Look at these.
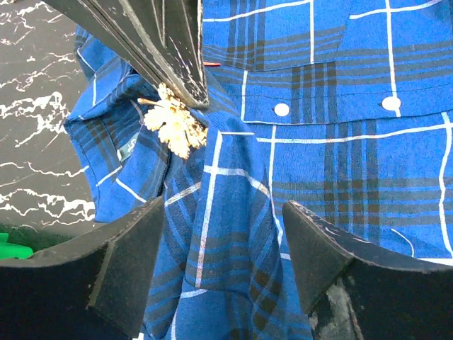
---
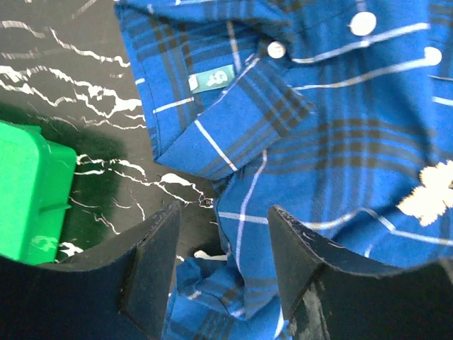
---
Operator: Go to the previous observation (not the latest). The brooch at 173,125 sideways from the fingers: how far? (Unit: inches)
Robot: left 1.0 in
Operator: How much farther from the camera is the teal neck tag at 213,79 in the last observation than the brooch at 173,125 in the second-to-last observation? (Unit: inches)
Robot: 3.3 in
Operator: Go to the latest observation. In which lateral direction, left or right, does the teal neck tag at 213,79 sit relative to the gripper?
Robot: left
